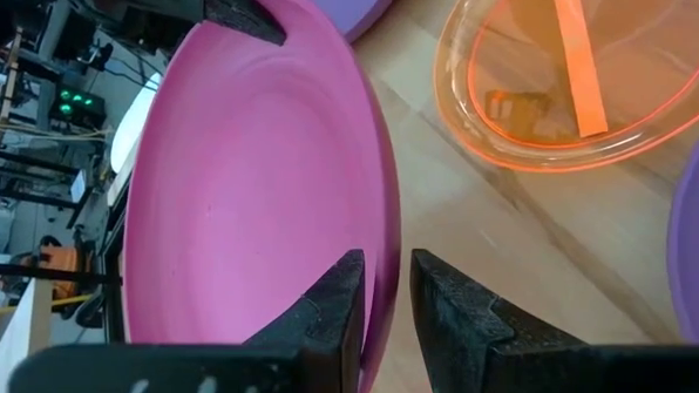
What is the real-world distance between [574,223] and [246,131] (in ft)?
0.550

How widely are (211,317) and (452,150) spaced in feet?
0.555

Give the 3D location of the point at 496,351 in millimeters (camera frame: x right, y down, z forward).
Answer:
(22, 23, 56)

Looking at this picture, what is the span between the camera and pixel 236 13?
0.509 ft

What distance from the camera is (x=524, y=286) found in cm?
19.1

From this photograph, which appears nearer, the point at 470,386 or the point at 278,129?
the point at 470,386

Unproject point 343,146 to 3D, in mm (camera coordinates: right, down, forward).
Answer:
(-2, -19, 141)

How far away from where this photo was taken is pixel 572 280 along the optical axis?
0.581 feet

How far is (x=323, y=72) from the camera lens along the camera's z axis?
14.7 cm

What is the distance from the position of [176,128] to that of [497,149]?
0.609 ft

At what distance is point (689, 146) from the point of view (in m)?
0.159

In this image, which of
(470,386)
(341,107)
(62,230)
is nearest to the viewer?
(470,386)

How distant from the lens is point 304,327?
2.49 inches

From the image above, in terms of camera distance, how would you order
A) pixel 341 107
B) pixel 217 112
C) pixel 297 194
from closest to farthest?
pixel 341 107 → pixel 297 194 → pixel 217 112

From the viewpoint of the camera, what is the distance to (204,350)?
3.6 centimetres

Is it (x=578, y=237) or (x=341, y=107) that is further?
(x=578, y=237)

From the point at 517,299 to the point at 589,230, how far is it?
0.048 metres

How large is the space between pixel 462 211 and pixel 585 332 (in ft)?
0.287

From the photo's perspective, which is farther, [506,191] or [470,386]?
[506,191]

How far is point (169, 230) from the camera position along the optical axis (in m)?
0.223

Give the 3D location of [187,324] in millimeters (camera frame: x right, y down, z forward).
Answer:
(-85, 67, 199)

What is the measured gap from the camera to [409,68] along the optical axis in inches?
11.07

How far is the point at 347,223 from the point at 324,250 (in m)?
0.017
